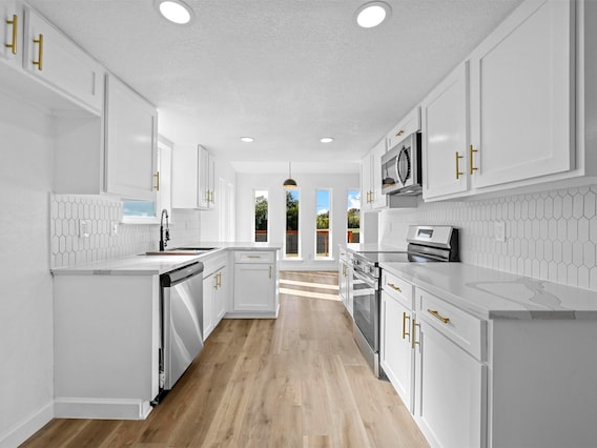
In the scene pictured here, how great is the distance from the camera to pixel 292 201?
27.7 ft

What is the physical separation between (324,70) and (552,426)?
2065 millimetres

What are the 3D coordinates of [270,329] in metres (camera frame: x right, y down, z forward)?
(-0.30, 1.13, 3.82)

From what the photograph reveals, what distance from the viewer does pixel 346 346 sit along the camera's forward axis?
334 cm

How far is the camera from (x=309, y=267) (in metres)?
8.38

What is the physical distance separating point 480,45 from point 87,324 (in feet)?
8.85

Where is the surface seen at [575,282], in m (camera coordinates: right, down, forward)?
(1.24, 0.26, 1.62)

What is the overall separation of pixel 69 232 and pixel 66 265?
21cm

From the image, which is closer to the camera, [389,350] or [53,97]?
[53,97]

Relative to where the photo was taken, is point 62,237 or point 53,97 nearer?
point 53,97

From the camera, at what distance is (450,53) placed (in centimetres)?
201

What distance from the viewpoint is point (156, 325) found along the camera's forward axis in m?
2.19

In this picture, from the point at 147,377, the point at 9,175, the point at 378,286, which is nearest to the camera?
the point at 9,175

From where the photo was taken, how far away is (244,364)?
289 centimetres

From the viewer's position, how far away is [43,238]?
2042mm

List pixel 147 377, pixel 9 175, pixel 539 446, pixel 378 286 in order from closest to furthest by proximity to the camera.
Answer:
pixel 539 446
pixel 9 175
pixel 147 377
pixel 378 286

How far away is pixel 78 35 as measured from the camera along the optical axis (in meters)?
1.83

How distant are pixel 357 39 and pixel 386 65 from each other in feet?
1.26

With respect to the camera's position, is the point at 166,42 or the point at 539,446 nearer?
the point at 539,446

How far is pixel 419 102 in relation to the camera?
9.12 ft

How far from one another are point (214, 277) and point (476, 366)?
9.10 ft

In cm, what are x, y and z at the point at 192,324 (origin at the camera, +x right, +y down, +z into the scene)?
(-80, 76, 269)

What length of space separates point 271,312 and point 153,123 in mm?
2465
